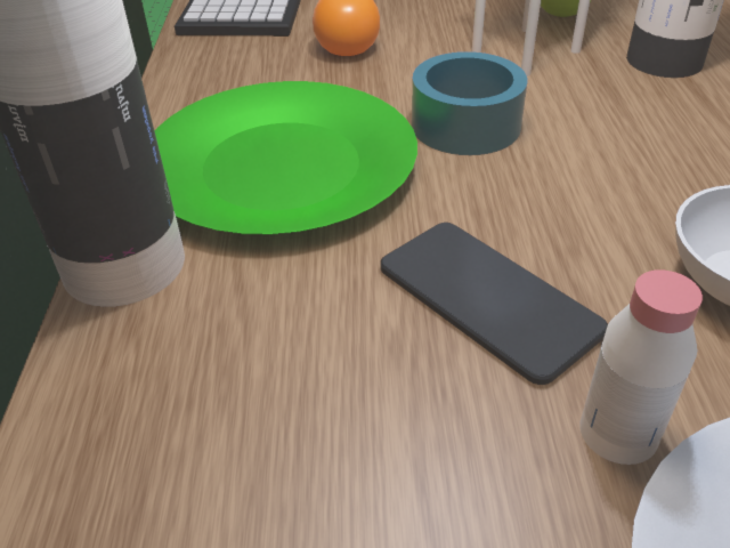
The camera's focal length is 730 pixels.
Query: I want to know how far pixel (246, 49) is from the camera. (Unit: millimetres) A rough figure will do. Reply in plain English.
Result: Maybe 799 millimeters.
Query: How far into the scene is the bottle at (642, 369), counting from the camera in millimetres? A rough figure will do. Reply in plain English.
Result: It's roughly 354 millimeters from the lens.
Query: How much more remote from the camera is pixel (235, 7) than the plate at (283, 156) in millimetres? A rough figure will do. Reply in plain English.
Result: Approximately 210 millimeters.
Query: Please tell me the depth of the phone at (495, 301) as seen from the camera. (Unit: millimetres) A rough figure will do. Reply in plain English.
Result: It's about 489 millimeters away.
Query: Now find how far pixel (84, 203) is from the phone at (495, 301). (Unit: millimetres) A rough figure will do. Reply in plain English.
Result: 269 millimeters or so.
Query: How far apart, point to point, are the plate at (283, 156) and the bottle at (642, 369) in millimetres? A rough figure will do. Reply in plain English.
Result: Looks like 376 millimeters.
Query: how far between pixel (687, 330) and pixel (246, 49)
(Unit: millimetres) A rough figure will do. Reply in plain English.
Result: approx 597 millimeters
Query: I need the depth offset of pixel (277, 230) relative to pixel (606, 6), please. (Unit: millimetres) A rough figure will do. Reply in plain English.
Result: Around -331 millimeters, I think.
